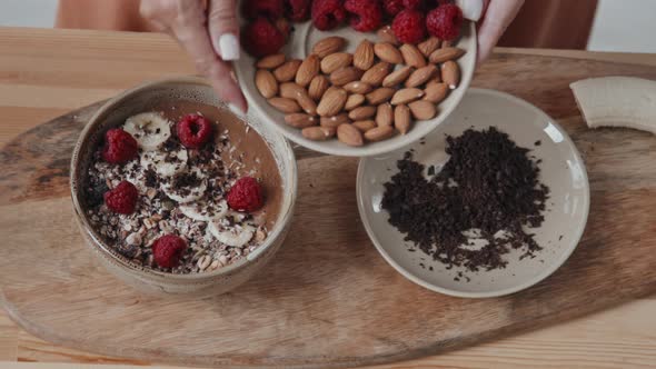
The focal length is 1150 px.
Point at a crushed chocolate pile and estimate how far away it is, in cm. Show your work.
Pixel: (469, 202)
Endpoints: (385, 209), (547, 191)
Apparent span = sqrt((547 - 385)^2 + (209 - 191)^2) = 163 px
True span ≈ 11.5 cm
Depth = focal length * true span / apparent span = 1150 * 11.5 / 163 = 81.1 cm
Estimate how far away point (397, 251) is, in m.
0.788
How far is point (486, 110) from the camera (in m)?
0.851
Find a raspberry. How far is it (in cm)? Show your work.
Pixel: (261, 38)
Endpoints: (242, 36), (284, 41)
Apparent span = sqrt((284 - 242)^2 + (41 - 36)^2) = 42 px
True span ≈ 2.6 cm
Depth = focal length * true span / apparent span = 1150 * 2.6 / 42 = 71.2 cm
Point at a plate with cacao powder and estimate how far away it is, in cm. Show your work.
Pixel: (479, 200)
Endpoints: (368, 231), (584, 169)
Apparent span = sqrt((584 - 368)^2 + (231 - 169)^2) = 225 px
True span ≈ 15.9 cm
Depth = focal length * true span / apparent span = 1150 * 15.9 / 225 = 81.3 cm
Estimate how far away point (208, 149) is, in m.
0.772
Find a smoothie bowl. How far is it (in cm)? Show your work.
Pixel: (180, 189)
Endpoints: (80, 138), (282, 240)
Apparent span = sqrt((282 - 80)^2 + (240 - 138)^2) = 226 px
True span ≈ 14.8 cm
Depth = focal length * true span / apparent span = 1150 * 14.8 / 226 = 75.3 cm
